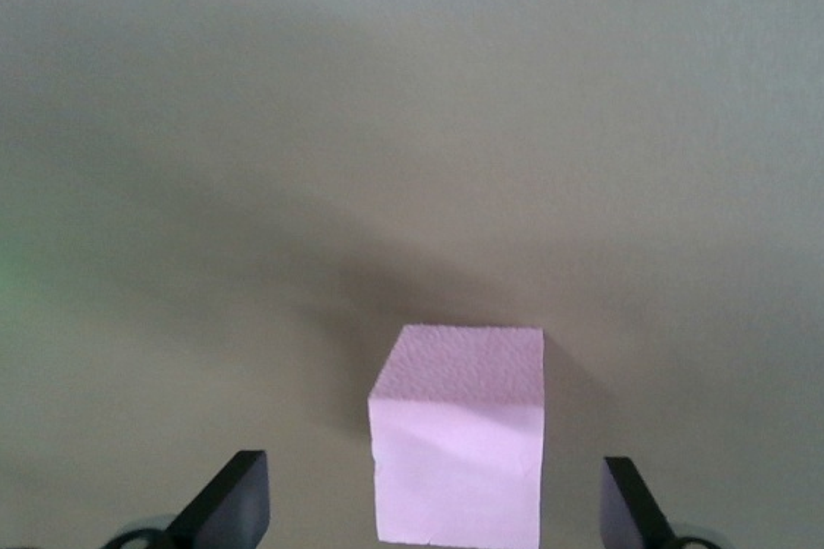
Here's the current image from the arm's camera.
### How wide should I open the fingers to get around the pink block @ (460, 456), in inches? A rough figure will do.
Probably around 2 inches.

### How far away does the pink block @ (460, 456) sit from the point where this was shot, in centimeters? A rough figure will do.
It's about 19 centimeters away.

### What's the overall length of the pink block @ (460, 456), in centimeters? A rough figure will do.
It comes to about 8 centimeters.

